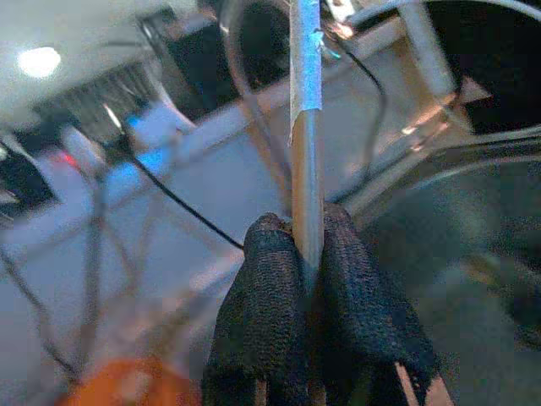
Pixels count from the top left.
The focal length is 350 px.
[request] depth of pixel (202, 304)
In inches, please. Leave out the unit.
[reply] 19.5
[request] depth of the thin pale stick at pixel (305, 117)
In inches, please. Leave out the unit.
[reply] 3.2
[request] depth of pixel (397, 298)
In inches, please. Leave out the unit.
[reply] 2.5
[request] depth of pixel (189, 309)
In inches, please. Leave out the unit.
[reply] 19.4
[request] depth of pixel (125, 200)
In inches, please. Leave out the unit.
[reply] 17.4
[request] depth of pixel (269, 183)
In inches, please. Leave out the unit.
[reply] 21.1
